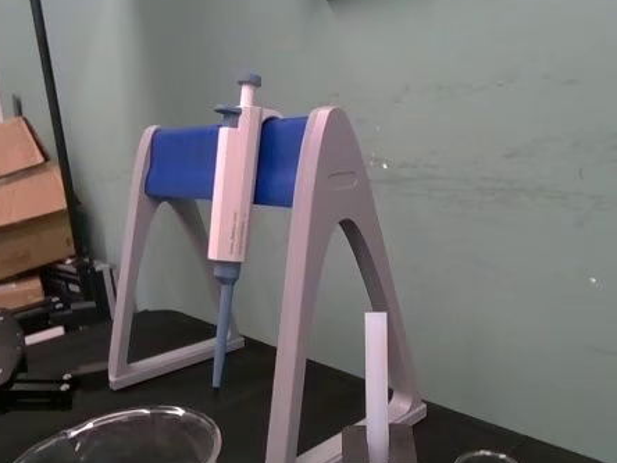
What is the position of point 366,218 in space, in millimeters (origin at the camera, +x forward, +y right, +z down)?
(411, 44, -9)

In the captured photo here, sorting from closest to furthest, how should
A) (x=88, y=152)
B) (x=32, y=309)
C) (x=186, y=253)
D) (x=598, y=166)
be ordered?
(x=32, y=309) → (x=598, y=166) → (x=186, y=253) → (x=88, y=152)

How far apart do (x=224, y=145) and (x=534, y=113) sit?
411mm

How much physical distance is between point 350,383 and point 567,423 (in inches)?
13.17

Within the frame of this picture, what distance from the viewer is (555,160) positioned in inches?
25.04

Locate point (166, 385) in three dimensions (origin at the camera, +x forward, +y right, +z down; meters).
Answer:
(0.593, -0.152, 0.166)

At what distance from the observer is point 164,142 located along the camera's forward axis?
1.861 ft

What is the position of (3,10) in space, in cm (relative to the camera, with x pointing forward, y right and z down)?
(208.3, -111.3, -80.9)

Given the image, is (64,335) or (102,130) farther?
(102,130)

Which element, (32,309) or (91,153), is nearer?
(32,309)

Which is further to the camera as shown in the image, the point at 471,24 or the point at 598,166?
the point at 471,24

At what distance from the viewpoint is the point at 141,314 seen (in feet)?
2.793

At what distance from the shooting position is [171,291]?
151.4 cm

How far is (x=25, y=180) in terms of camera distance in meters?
1.677

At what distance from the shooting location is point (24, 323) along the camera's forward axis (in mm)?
422

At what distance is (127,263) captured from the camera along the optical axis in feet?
1.923

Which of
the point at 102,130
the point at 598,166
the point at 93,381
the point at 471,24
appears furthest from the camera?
the point at 102,130

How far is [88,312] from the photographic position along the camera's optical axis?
44.6cm

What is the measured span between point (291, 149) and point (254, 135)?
0.032 metres

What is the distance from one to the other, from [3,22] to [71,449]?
2273 millimetres

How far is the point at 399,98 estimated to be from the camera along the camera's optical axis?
793mm

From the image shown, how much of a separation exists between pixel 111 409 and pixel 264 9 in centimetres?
71.9

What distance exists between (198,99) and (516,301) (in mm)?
798
